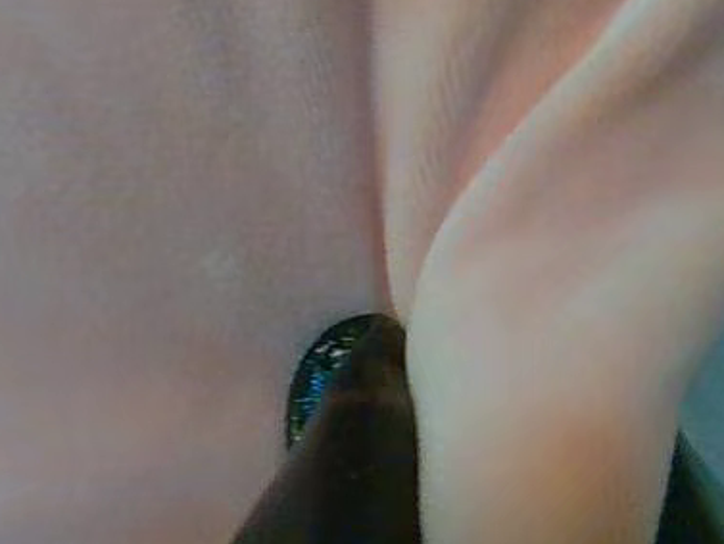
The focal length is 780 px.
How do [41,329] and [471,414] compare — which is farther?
[41,329]

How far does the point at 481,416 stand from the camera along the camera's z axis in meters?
0.063

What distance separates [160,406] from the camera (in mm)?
95

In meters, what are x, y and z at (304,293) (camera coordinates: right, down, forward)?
(-0.007, 0.003, 0.094)

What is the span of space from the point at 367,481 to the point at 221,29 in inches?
1.98

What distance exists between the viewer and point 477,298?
0.228ft

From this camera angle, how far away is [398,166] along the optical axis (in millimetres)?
86

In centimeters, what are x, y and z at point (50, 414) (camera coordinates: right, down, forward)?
(-3.7, 1.7, 9.4)

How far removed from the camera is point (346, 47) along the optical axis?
85 mm

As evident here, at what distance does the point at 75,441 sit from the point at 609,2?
0.253 ft

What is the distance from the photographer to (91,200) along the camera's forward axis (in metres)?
0.088

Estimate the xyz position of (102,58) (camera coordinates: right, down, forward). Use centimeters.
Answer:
(-2.7, -2.2, 8.4)

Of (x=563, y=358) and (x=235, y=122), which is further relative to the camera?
(x=235, y=122)

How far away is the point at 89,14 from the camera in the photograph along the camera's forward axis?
0.271 feet

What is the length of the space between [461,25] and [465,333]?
3.2 cm

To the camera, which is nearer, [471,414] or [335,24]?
[471,414]

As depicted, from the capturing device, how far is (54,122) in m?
0.085

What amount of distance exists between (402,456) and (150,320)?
0.041m

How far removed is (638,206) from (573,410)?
0.072 ft

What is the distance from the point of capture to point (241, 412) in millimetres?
96

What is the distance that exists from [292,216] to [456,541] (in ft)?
0.149
